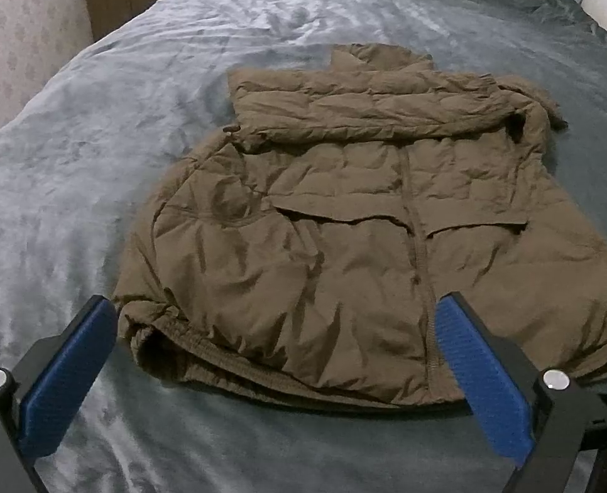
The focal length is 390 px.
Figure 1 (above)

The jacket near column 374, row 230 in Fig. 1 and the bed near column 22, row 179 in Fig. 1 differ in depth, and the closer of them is the jacket.
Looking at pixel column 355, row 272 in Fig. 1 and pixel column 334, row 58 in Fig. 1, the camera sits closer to pixel column 355, row 272 in Fig. 1.
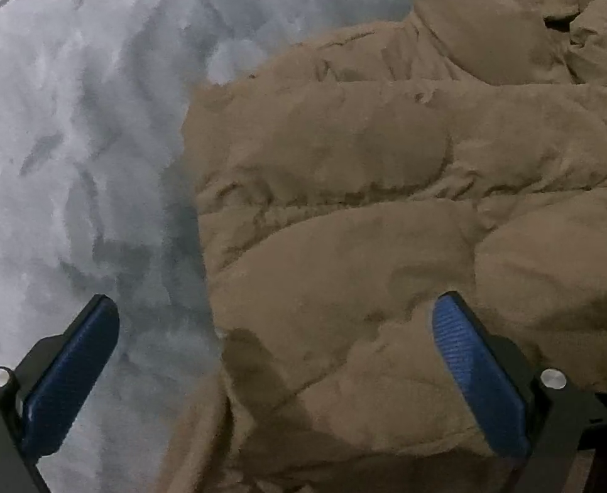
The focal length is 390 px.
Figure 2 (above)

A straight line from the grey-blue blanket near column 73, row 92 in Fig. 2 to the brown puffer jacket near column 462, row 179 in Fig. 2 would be 30.9cm long.
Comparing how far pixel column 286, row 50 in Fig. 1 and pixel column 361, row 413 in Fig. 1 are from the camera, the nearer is pixel column 361, row 413 in Fig. 1.
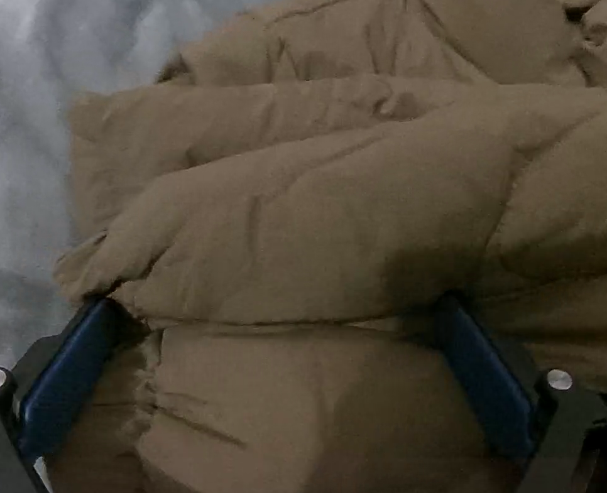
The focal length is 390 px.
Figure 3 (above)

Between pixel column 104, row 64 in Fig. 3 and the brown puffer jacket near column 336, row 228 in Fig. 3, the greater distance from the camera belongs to pixel column 104, row 64 in Fig. 3.
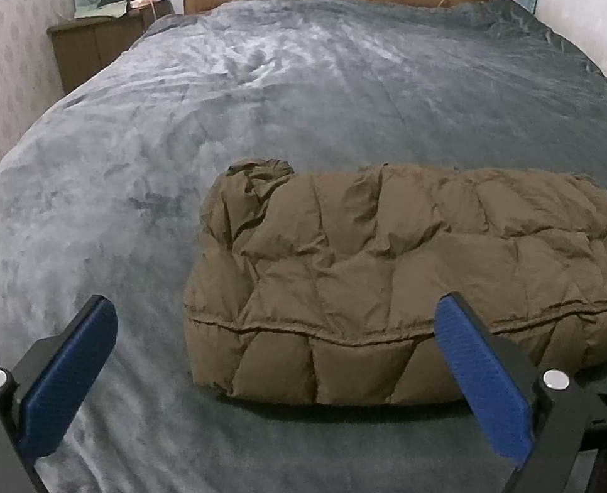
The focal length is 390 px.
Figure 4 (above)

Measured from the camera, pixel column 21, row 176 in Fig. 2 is 24.3cm away.
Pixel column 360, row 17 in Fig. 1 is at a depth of 97.7cm.
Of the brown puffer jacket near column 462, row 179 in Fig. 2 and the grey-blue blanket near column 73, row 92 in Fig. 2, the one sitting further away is the grey-blue blanket.
